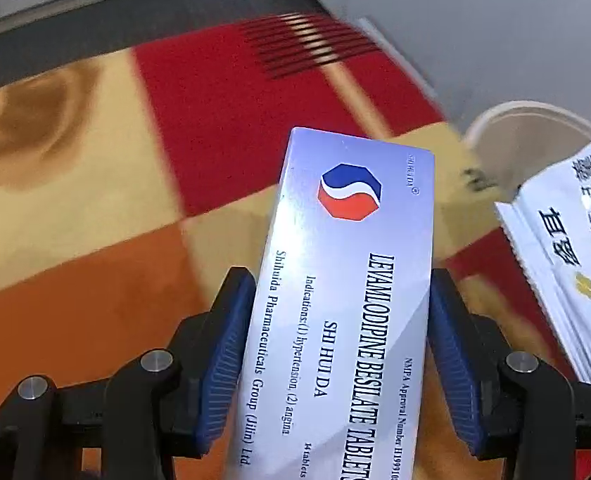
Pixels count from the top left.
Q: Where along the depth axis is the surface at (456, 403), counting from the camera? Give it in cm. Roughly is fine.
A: 8 centimeters
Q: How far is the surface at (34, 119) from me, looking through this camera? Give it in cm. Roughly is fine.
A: 24 centimeters
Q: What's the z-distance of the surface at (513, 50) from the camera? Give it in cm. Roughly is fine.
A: 60 centimeters
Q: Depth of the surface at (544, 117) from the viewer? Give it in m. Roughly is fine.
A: 0.40 meters
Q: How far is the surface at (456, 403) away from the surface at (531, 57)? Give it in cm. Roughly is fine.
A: 68 centimeters
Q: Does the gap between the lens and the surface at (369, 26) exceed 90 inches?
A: no
